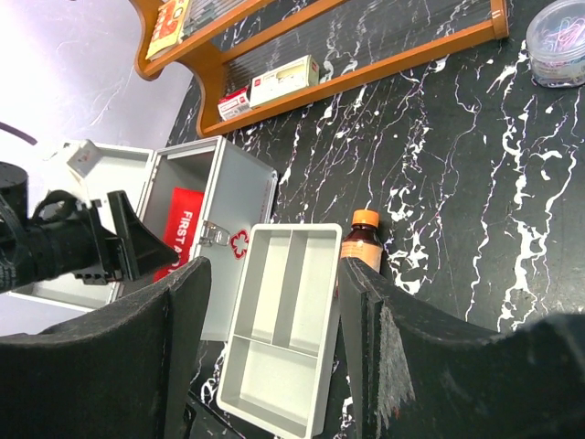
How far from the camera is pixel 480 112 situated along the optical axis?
382mm

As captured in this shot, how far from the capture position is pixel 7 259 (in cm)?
30.9

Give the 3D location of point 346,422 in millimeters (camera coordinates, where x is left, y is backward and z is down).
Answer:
(-56, -371, 208)

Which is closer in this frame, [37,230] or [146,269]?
[37,230]

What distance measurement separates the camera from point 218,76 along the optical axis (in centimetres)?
69.1

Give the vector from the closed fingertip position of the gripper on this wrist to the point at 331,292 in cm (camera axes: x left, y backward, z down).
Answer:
(-5.0, -24.2, 5.8)

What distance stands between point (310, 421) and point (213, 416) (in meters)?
0.184

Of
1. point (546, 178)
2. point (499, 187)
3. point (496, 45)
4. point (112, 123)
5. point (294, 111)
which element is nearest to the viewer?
point (546, 178)

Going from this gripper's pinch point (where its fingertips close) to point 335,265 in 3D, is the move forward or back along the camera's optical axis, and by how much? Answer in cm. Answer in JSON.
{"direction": "forward", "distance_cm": 25.1}

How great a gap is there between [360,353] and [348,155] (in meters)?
0.387

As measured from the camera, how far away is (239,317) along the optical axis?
464 millimetres

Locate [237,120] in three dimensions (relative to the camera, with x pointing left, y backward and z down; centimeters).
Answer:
(9.3, -60.0, -17.1)

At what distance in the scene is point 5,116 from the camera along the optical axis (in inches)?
23.56

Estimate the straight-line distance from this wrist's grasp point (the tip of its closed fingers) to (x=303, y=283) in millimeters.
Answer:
311

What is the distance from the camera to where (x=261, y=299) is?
1.596 feet

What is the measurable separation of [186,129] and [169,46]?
0.779 ft

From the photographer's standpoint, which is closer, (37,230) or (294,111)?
(37,230)

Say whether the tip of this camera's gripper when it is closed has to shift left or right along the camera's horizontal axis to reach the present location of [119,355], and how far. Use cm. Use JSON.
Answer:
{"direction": "left", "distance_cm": 2.6}

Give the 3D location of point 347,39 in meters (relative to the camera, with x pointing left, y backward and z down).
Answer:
(-0.082, -0.538, -0.276)

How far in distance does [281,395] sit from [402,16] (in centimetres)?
51.8

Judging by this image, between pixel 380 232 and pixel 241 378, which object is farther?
pixel 241 378

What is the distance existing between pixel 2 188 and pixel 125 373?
11.39 inches

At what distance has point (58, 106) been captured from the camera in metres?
0.651

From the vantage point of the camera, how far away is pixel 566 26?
0.307 metres

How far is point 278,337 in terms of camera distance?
0.432 metres

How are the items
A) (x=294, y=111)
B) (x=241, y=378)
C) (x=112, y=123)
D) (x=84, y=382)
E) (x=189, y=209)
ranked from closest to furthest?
(x=84, y=382), (x=241, y=378), (x=189, y=209), (x=294, y=111), (x=112, y=123)

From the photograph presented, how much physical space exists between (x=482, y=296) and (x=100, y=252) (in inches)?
14.85
